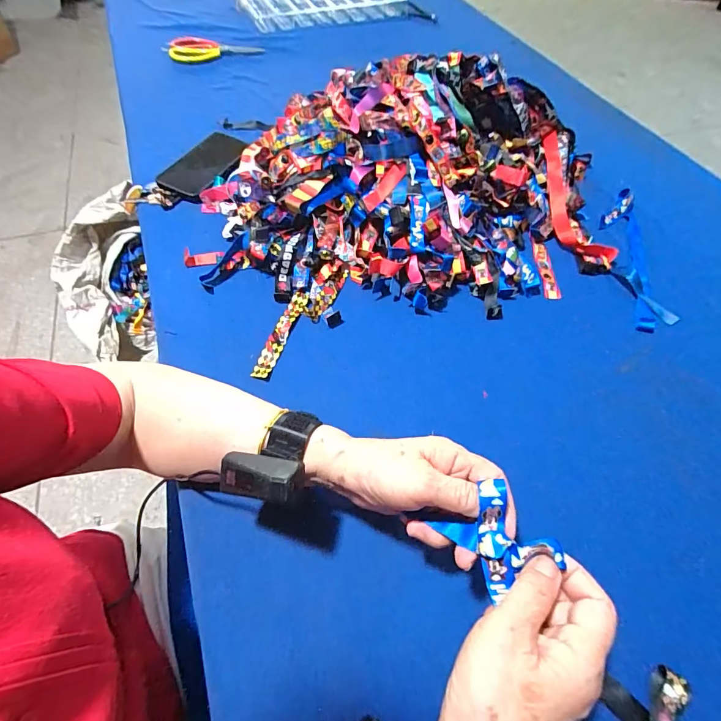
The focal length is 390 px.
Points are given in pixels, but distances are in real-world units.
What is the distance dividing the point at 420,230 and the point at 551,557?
389 mm

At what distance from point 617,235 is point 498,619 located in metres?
0.619

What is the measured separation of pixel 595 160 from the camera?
0.724 m

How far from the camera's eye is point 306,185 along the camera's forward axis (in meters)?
0.532

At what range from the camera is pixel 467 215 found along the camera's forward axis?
0.536 metres

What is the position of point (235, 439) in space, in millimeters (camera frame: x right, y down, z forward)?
(-107, 68, 336)

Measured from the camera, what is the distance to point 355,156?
22.01 inches

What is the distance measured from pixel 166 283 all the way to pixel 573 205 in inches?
24.35

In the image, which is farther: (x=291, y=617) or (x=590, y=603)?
(x=291, y=617)

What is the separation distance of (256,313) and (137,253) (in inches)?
30.95

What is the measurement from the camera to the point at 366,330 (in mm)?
499

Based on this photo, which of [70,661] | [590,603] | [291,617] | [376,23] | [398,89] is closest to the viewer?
[70,661]

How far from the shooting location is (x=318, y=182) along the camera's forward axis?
535 millimetres

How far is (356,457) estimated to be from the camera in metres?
0.310

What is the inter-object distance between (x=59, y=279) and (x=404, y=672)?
121.2 centimetres

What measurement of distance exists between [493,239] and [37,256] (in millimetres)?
1816

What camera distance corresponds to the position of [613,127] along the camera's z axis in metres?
0.791

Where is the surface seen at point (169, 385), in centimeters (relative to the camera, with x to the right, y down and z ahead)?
(-17.6, 2.3, 36.3)

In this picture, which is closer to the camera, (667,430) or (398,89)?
(667,430)

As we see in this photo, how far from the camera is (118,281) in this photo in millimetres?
1059

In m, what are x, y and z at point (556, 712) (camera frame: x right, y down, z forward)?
(0.105, 0.189, 0.211)

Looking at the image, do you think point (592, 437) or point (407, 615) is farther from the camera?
point (592, 437)

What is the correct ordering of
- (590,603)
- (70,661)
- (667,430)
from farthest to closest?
(667,430) → (590,603) → (70,661)
